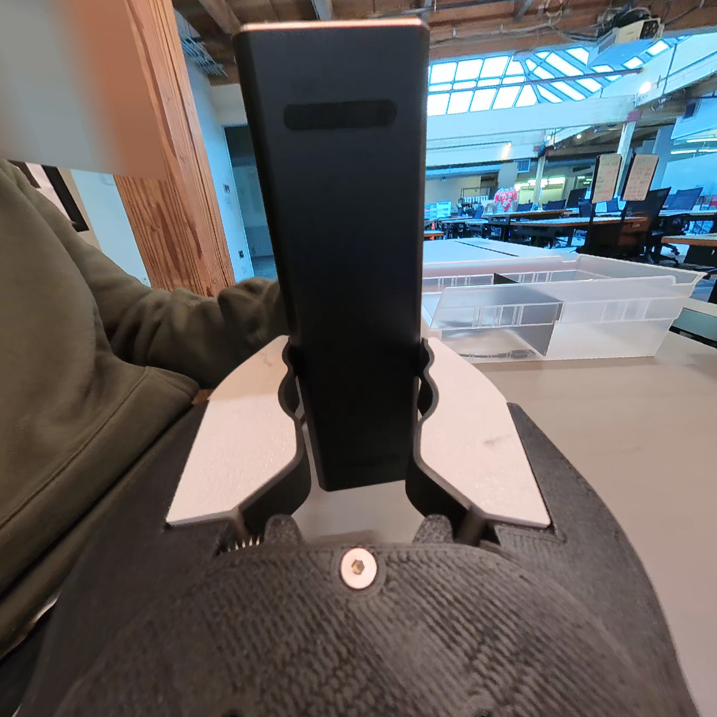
Measured from the camera, point (691, 588) is 14.8 centimetres away.
The distance between the lens and point (409, 280) is 10.3 centimetres.
A string stretched from point (75, 439) to point (691, 588) would measure 36.7 centimetres.
Point (226, 216) is at a depth of 478.2 centimetres.
Point (215, 206) and point (409, 280) are 99.2 centimetres apart.
